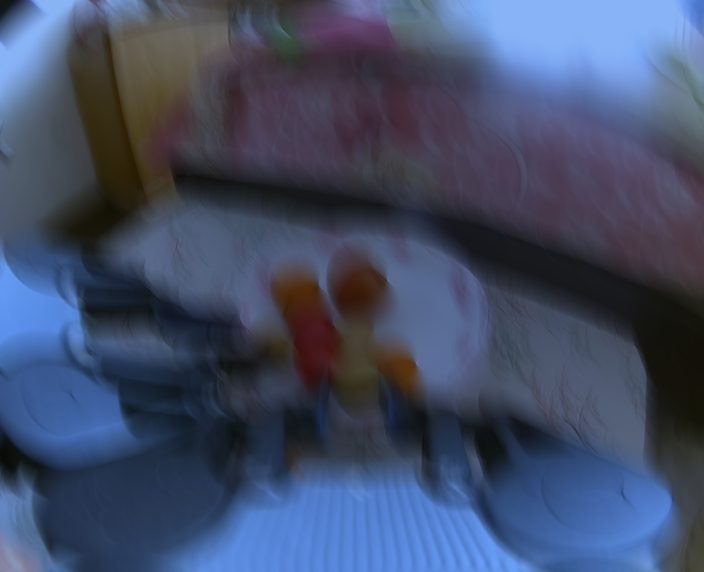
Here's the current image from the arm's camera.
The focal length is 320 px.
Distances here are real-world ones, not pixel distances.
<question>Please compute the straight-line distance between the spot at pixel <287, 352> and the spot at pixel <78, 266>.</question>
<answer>I get 0.134 metres.</answer>
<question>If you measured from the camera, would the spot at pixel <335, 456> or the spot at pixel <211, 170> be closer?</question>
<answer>It's the spot at pixel <335, 456>.</answer>
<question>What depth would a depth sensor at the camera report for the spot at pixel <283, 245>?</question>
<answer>Maybe 0.265 metres.</answer>
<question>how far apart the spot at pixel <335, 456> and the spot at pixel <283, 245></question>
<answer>I get 0.170 metres.</answer>
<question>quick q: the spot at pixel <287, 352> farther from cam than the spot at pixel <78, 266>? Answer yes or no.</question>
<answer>Yes</answer>
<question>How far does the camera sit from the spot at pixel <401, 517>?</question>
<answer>It's about 0.043 metres away.</answer>
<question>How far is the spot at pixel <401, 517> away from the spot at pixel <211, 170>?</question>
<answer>approx 0.440 metres</answer>
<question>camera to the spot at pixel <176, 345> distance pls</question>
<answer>Estimated at 0.236 metres.</answer>
